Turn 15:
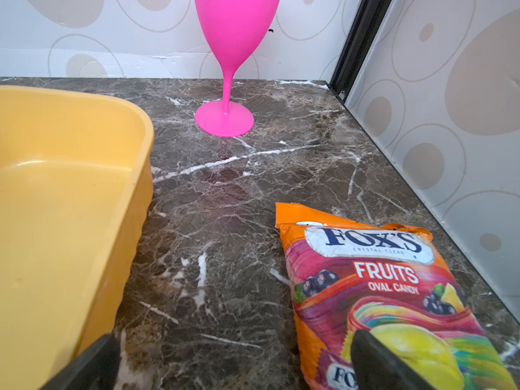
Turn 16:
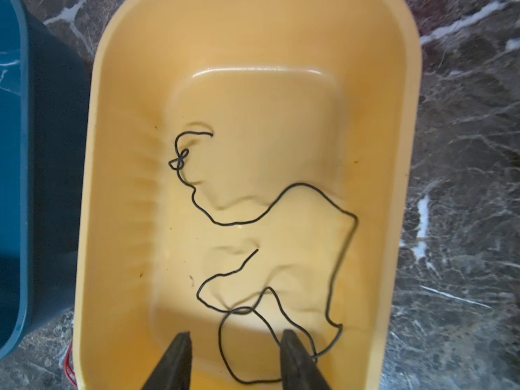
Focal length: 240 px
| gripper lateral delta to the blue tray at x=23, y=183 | 12.9 centimetres left |
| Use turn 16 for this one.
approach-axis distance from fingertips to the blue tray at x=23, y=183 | 7.6 centimetres |
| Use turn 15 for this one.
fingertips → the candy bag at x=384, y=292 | 10.6 centimetres |
